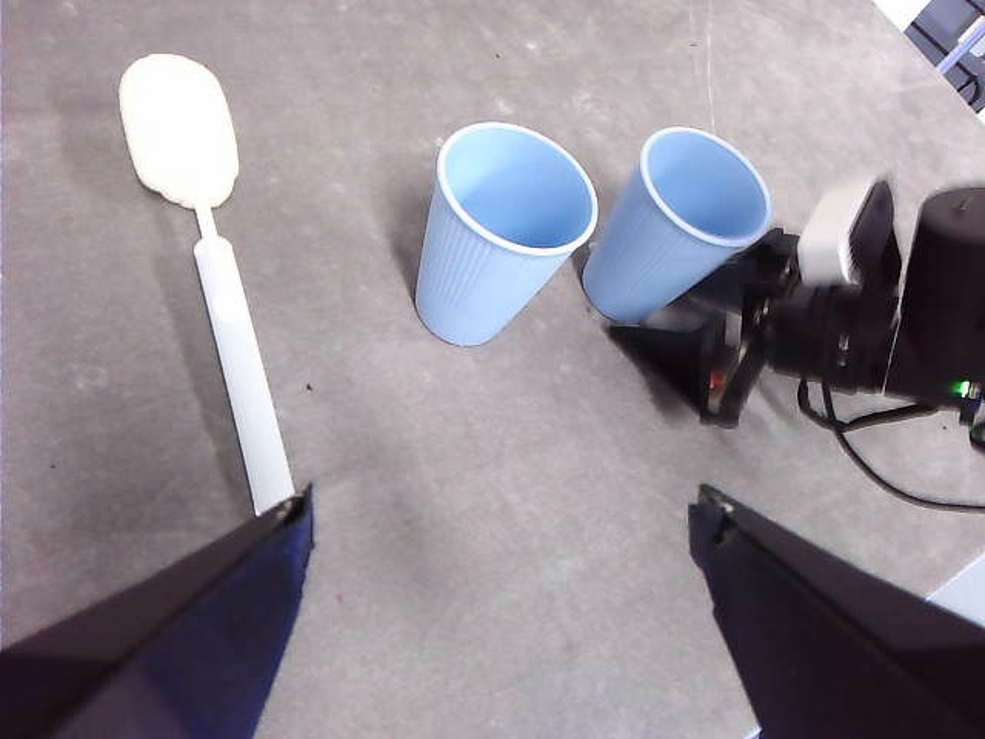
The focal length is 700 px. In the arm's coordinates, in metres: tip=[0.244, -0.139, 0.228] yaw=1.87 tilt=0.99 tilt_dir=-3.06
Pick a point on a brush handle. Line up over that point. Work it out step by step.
Brush handle: pixel (248, 388)
Where the gripper would land: (347, 703)
Offset right in the picture ~ -0.067 m
Offset up in the picture ~ 0.132 m
Picture right, in the arm's axes = (cos(yaw), sin(yaw)) = (cos(1.87), sin(1.87)) = (-0.295, 0.956)
Picture up, in the arm's axes = (-sin(yaw), cos(yaw)) = (-0.956, -0.295)
Move = offset right * picture right + offset up * picture up = -0.067 * (-0.295, 0.956) + 0.132 * (-0.956, -0.295) = (-0.106, -0.103) m
Target = tip + move = (0.244, -0.139) + (-0.106, -0.103) = (0.138, -0.242) m
Length of the move = sqrt((-0.106)**2 + (-0.103)**2) = 0.148 m
Already lined up (within 0.02 m)? 0.148 >= 0.02, so no
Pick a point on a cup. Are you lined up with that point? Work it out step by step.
Cup: pixel (514, 207)
Where the gripper would land: (347, 703)
Offset right in the picture ~ 0.054 m
Offset up in the picture ~ 0.251 m
Picture right, in the arm's axes = (cos(yaw), sin(yaw)) = (cos(1.87), sin(1.87)) = (-0.295, 0.956)
Picture up, in the arm's axes = (-sin(yaw), cos(yaw)) = (-0.956, -0.295)
Move = offset right * picture right + offset up * picture up = 0.054 * (-0.295, 0.956) + 0.251 * (-0.956, -0.295) = (-0.256, -0.022) m
Target = tip + move = (0.244, -0.139) + (-0.256, -0.022) = (-0.012, -0.161) m
Length of the move = sqrt((-0.256)**2 + (-0.022)**2) = 0.257 m
Lined up (within 0.02 m)? 0.257 >= 0.02, so no
